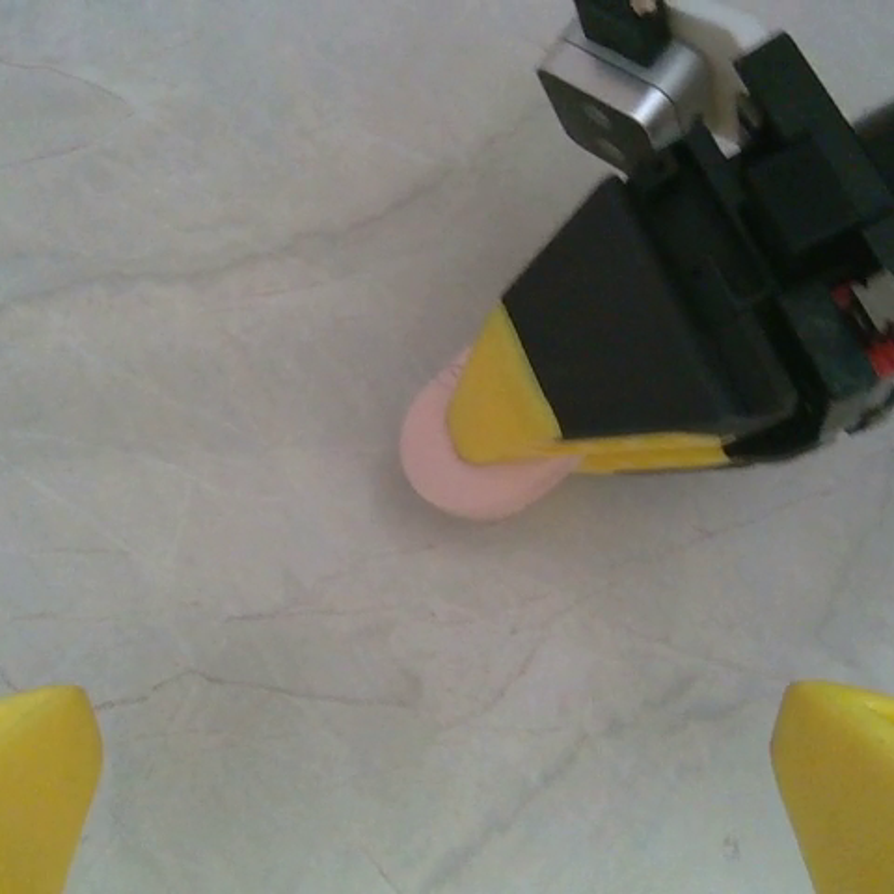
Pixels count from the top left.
How far do I shift left or right to line up with the charging case near x=472, y=490, in cm?
Right 1.1 centimeters
Along the approach direction, how far must the gripper still advance to reach the charging case near x=472, y=490, in cm?
Around 10.5 centimeters
